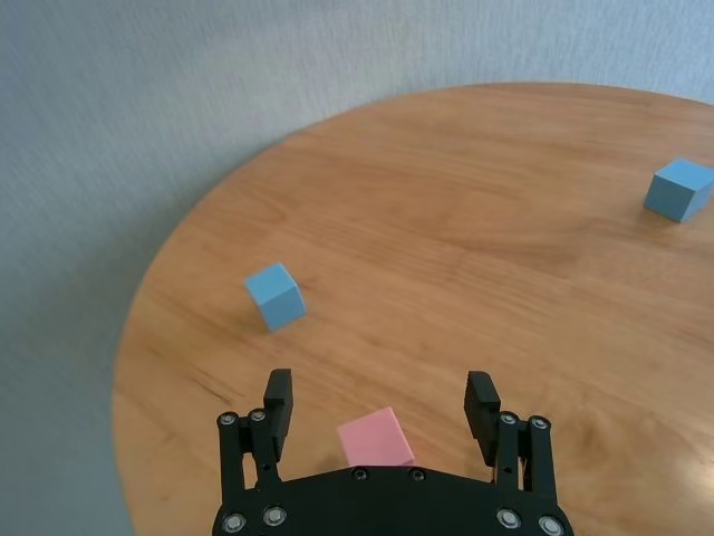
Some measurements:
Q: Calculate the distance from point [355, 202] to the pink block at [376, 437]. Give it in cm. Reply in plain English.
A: I'd say 24.1 centimeters.
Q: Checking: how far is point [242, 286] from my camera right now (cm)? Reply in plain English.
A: The depth is 35.2 centimeters.
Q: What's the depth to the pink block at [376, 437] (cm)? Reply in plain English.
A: It's 21.6 centimeters away.
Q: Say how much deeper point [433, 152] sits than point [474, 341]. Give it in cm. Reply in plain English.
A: I'd say 16.5 centimeters.
